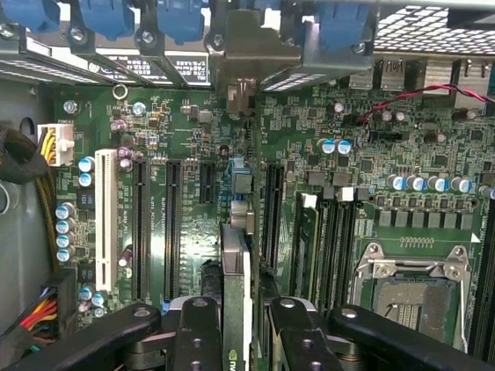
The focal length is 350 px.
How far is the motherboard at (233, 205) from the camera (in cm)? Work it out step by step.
Physical size ≈ 27.3 cm
Opposite edges: (57, 195), (486, 220)
Apparent size = √((486 − 57)² + (220 − 195)²) = 430 px
Depth = focal length × physical size / apparent size = 350 × 27.3 / 430 = 22.2 cm
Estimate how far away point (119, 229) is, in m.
0.218
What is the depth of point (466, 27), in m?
0.083
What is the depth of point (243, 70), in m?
0.122
